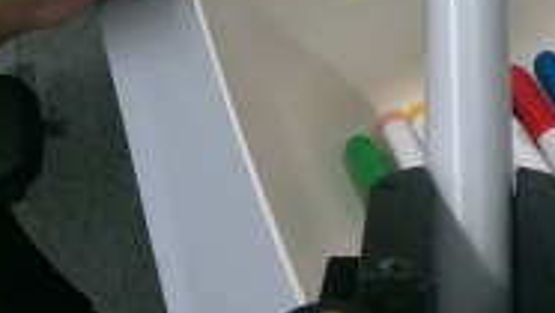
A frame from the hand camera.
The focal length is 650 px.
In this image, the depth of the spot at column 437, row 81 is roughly 0.111 m.
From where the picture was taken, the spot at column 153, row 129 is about 0.410 m away.
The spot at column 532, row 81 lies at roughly 0.309 m from the camera.
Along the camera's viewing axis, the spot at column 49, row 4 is 0.439 m out.
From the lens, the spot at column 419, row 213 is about 0.086 m away.
